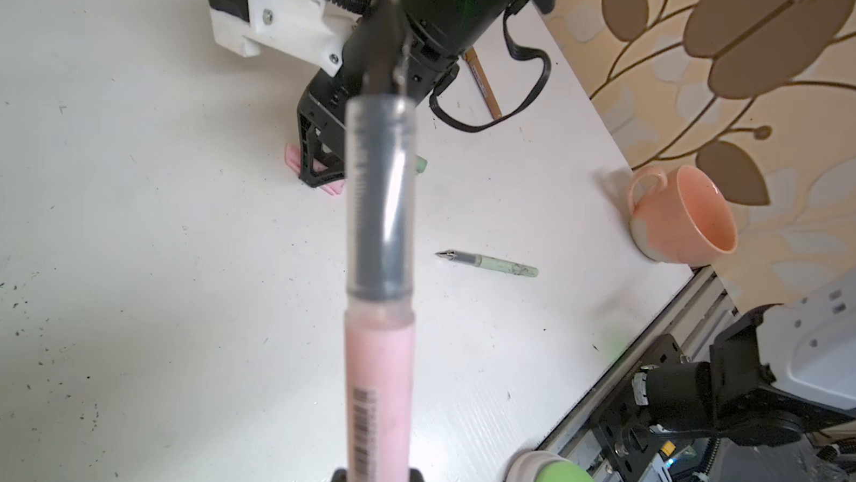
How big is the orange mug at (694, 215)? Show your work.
True size ≈ 13.1 cm
Edges: (631, 217), (732, 214)
Apparent size = √((732 − 631)² + (217 − 214)²) = 101 px
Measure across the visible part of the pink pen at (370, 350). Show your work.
True size ≈ 1.1 cm
Edges: (346, 350), (413, 350)
Apparent size = 413 − 346 = 67 px
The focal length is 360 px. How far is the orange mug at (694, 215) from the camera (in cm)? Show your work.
Distance = focal length × true size ÷ apparent size = 360 × 13.1 ÷ 101 = 46.7 cm
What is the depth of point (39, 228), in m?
0.227
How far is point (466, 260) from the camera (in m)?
0.362
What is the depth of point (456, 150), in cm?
40.9
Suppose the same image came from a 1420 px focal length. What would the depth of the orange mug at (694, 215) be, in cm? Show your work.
Distance = focal length × true size ÷ apparent size = 1420 × 13.1 ÷ 101 = 184.2 cm
